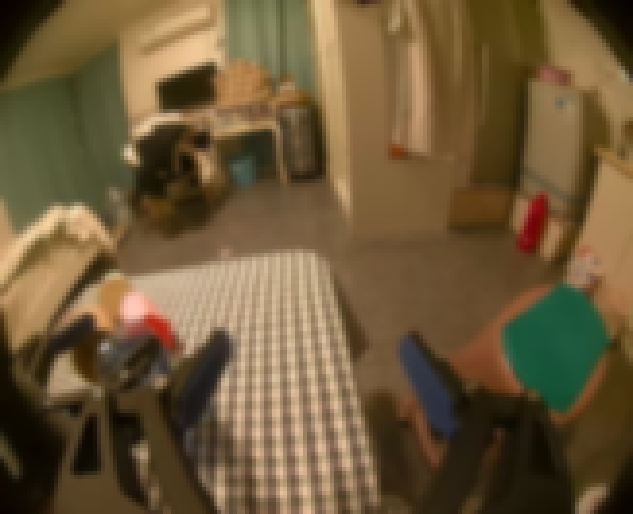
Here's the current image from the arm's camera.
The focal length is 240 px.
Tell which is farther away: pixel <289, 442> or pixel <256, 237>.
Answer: Pixel <256, 237>
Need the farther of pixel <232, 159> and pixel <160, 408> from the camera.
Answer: Pixel <232, 159>
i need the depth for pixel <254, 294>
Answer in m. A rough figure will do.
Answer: 0.34m
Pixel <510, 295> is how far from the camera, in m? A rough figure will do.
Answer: 0.89m
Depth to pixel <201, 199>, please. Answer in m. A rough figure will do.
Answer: 2.27m
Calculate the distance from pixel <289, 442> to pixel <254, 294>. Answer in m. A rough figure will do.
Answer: 0.21m
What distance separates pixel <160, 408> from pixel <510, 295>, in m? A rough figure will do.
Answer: 1.29m
